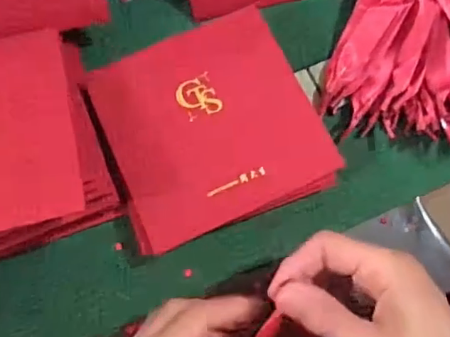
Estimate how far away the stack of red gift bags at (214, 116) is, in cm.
37.2
